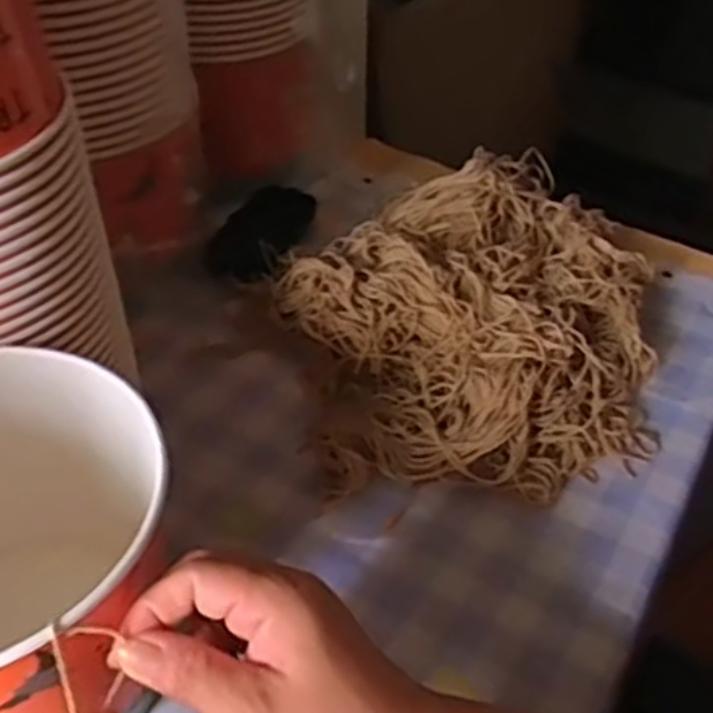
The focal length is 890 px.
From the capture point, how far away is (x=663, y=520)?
1.705 ft

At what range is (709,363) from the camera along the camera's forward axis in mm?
630

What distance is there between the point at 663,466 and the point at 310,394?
0.770ft

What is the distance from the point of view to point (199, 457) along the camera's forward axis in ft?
1.891

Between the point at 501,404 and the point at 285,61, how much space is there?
1.137 ft

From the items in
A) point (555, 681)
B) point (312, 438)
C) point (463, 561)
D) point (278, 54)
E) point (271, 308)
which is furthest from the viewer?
point (278, 54)

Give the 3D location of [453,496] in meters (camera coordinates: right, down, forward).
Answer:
(0.058, 0.084, 0.530)

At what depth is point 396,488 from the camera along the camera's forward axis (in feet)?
1.775

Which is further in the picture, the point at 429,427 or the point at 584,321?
the point at 584,321

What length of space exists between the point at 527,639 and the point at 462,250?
0.934ft

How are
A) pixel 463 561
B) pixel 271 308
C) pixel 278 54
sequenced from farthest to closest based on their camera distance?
pixel 278 54 > pixel 271 308 > pixel 463 561

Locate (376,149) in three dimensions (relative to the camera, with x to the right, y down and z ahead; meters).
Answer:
(0.020, -0.199, 0.855)

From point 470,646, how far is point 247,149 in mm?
439

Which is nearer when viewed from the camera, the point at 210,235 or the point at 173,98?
the point at 173,98

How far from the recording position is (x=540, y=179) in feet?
2.364

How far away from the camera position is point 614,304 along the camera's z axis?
0.612 m

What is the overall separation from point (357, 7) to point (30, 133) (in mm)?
778

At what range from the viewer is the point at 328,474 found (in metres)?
0.536

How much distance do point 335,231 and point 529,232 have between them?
0.528ft

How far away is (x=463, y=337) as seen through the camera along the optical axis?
57.3cm

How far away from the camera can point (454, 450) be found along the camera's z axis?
52.7 cm

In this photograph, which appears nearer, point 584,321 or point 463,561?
point 463,561

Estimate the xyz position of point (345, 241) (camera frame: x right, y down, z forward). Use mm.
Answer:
(-7, -83, 644)
